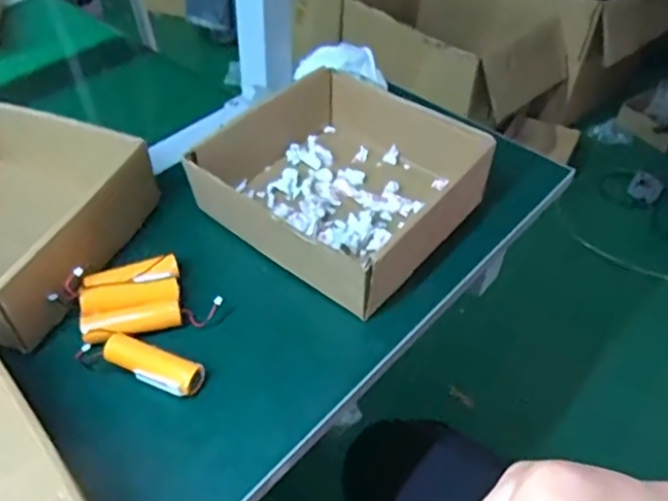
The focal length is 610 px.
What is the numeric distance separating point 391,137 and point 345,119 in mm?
60

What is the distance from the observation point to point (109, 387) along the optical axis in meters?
0.439

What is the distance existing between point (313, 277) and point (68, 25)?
0.701 meters

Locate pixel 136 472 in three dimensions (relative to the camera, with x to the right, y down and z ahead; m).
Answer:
(-0.131, 0.147, 0.405)

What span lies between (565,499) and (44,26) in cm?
96.8

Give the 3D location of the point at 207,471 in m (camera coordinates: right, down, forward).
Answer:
(-0.085, 0.150, 0.413)

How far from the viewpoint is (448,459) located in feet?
2.208

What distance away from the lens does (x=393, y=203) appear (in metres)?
0.564

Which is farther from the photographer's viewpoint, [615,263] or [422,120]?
[615,263]

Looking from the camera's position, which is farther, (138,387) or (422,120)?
(422,120)

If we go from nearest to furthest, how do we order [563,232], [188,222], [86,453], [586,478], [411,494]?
1. [586,478]
2. [86,453]
3. [188,222]
4. [411,494]
5. [563,232]

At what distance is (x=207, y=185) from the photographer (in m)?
0.496

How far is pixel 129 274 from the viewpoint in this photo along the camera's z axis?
0.480 metres

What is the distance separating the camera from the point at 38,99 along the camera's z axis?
3.324 ft

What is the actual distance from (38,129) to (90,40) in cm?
46.9

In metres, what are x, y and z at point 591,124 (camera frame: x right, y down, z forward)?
(0.858, -0.421, 2.036)

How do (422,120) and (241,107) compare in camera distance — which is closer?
(422,120)

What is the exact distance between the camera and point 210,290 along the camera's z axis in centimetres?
48.6

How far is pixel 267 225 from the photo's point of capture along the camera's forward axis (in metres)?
0.470

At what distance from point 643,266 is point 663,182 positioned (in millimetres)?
398

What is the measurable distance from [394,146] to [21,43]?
646 millimetres

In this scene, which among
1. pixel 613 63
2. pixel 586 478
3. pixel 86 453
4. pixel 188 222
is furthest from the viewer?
pixel 613 63

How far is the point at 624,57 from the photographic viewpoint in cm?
203.3
